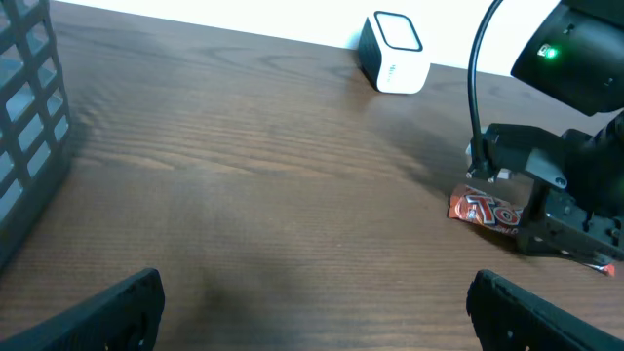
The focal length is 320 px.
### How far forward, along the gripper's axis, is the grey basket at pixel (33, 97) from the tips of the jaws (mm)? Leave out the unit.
126

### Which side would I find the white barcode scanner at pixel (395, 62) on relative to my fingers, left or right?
right

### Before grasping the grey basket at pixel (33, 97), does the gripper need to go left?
yes

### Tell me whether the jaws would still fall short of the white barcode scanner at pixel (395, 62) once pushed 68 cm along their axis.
no

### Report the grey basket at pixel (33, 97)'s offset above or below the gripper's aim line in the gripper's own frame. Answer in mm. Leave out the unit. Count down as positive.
-31

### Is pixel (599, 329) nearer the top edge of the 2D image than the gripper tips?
no

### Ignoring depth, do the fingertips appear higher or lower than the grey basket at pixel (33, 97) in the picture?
lower

